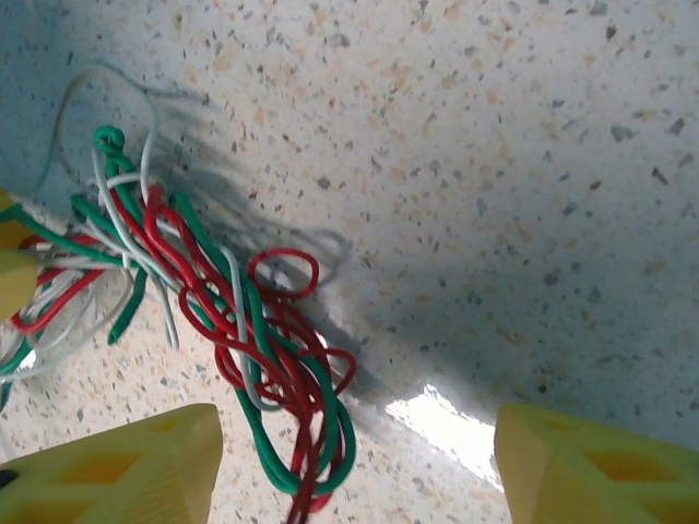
Q: camera to pixel (234,447) distance pls
A: It's 141 mm away.
Q: Quick one: depth of pixel (524,312)?
A: Maybe 103 mm.
Q: From where the camera sits, does pixel (25,487) lie nearer than pixel (413,38)? Return a boolean.
A: true
Q: please estimate depth for pixel (301,402)
A: The depth is 107 mm.
Q: What's the range from the camera to pixel (552,50)?
A: 94 mm, roughly.
Q: I need to know if pixel (353,242) is closer than 70 mm to the camera. Return a boolean.
A: false
Q: How far is it from pixel (25,487) over to pixel (413,38)?
A: Approximately 115 mm.
